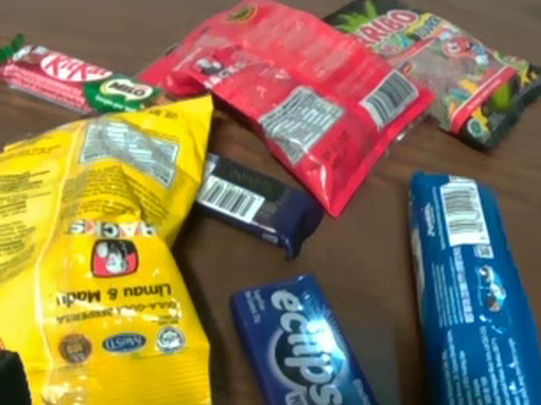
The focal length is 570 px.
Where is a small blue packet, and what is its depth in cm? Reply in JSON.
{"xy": [487, 381], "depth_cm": 20.7}
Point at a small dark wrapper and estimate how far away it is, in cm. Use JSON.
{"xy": [244, 198], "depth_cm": 28.0}
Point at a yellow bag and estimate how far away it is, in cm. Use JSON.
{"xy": [64, 293], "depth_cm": 20.3}
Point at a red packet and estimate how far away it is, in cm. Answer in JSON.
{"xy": [330, 103], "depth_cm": 31.2}
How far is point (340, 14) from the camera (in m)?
0.433
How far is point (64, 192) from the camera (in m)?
0.231
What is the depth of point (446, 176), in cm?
27.6
